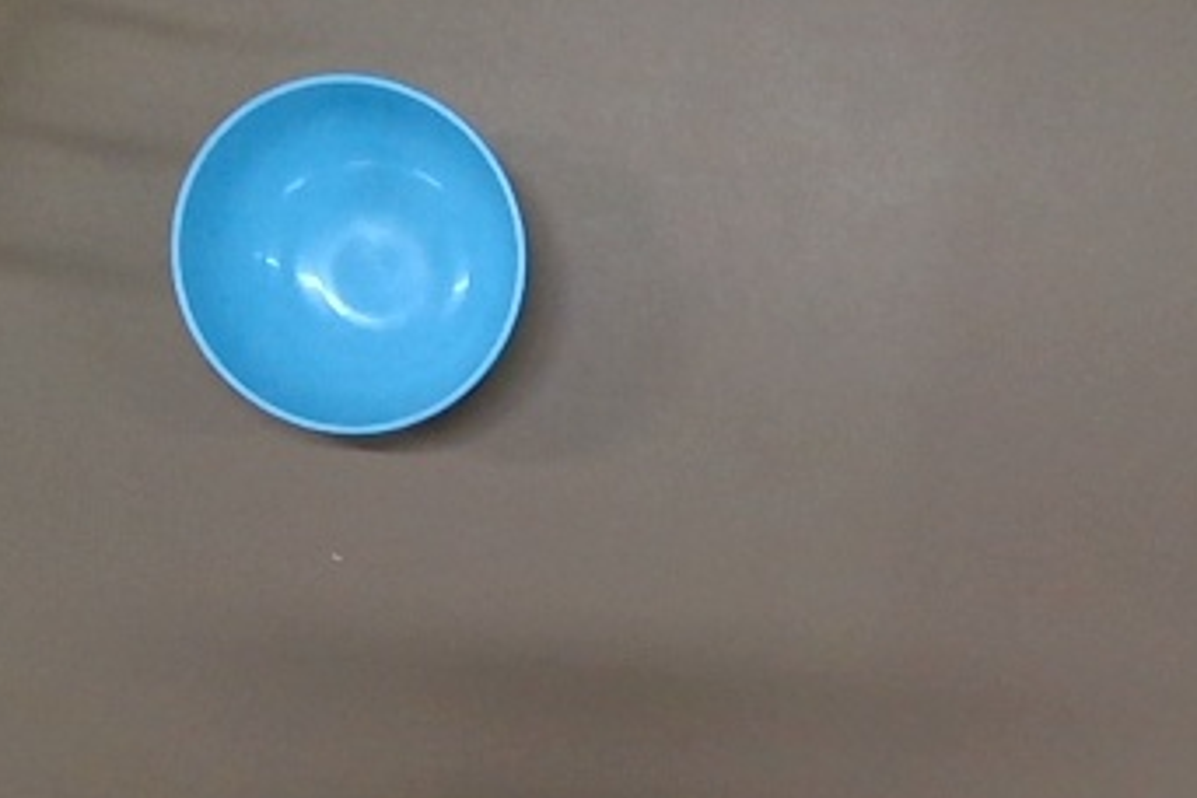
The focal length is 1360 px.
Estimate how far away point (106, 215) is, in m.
0.558
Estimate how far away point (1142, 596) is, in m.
0.584
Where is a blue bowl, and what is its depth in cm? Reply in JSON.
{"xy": [344, 229], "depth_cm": 54.8}
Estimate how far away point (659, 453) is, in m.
0.574
